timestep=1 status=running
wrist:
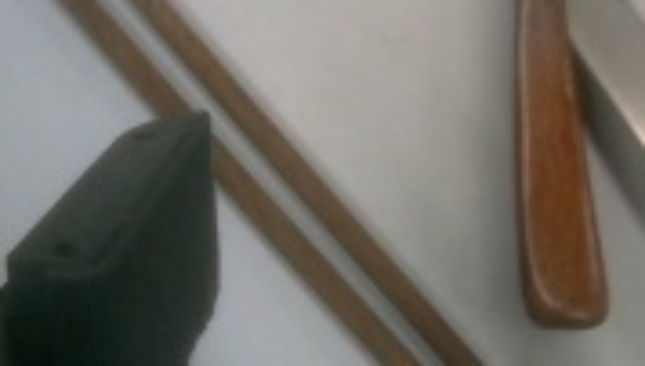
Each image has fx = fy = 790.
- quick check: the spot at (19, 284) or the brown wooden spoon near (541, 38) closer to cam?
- The spot at (19, 284).
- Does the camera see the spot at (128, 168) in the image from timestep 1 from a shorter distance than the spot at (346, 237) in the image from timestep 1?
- Yes.
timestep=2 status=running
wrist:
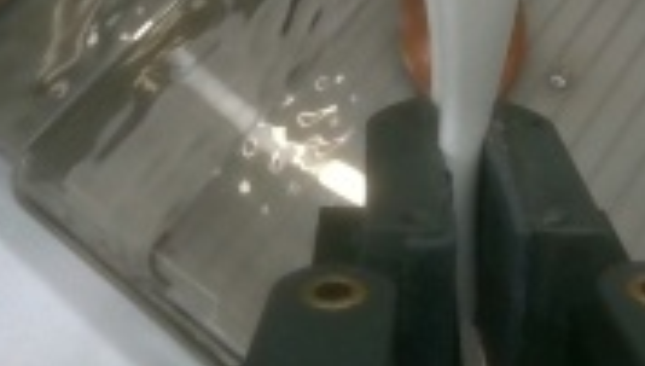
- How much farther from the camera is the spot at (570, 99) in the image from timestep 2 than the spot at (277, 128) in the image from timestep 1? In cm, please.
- 6.4 cm.
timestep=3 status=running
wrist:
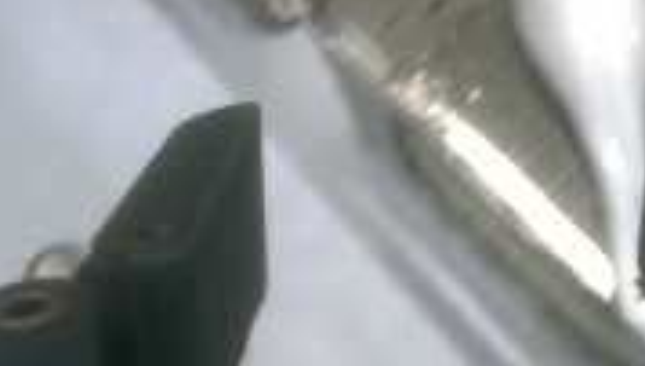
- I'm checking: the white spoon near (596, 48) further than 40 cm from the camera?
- No.
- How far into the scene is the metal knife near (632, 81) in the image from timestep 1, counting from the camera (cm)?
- 16.5 cm.
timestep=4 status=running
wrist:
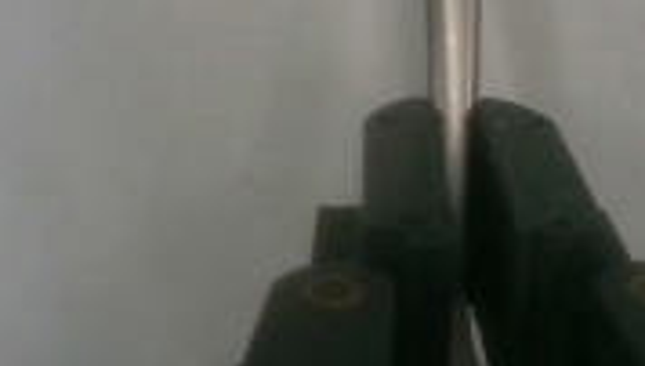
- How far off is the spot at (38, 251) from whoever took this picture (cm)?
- 13.6 cm.
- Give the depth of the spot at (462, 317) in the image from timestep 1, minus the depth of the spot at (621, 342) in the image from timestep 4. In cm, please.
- 10.8 cm.
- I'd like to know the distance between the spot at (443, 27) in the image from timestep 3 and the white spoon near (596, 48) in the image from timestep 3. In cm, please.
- 5.1 cm.
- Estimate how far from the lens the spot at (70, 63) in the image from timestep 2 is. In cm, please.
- 23.7 cm.
